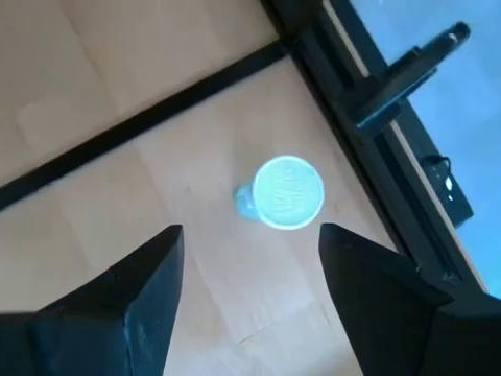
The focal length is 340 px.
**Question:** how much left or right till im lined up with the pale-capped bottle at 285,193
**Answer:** Best guess: 1.2 centimeters to the right.

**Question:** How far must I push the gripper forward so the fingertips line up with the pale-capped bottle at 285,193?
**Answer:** 1.5 centimeters from the fingertips.

